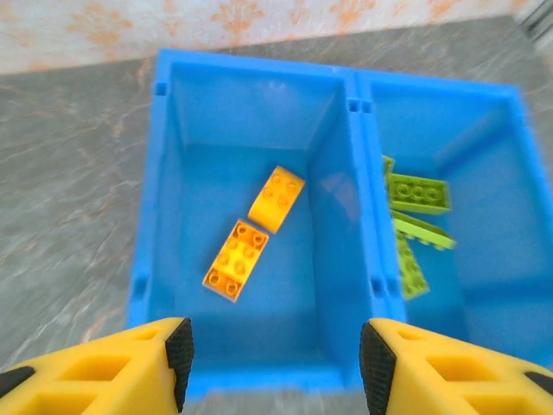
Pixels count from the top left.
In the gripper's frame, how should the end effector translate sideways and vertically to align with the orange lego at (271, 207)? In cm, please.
0.5 left / 6.5 down
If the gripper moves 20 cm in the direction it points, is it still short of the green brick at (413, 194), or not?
Yes
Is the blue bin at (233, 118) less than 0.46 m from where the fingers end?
Yes
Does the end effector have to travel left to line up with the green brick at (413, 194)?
No
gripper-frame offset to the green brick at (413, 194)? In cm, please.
13.8 right / 6.4 down / 24.8 forward
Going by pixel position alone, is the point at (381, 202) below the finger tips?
No
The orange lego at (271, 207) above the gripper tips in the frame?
Yes
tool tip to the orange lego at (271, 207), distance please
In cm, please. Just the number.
22.5
